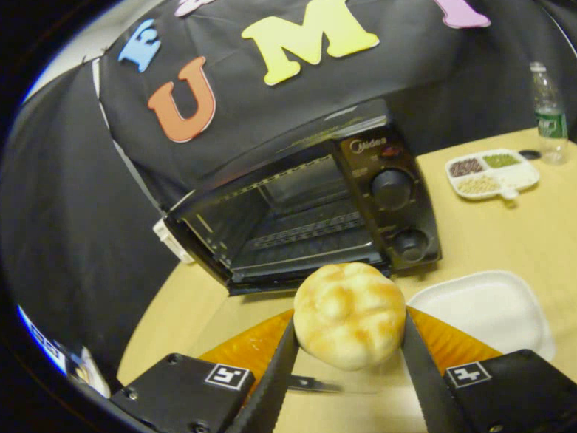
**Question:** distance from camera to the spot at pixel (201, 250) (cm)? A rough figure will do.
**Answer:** The spot at pixel (201, 250) sits about 35 centimeters away.

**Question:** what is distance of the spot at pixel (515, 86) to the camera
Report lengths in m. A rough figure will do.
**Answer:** It's about 0.32 meters away.

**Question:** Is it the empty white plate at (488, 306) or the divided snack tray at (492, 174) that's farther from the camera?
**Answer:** I think the divided snack tray.

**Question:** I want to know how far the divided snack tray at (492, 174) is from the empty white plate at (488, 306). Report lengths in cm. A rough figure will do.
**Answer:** Estimated: 28 centimeters.

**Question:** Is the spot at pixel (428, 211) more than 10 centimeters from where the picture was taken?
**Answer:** yes

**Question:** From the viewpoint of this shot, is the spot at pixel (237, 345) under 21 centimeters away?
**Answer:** yes

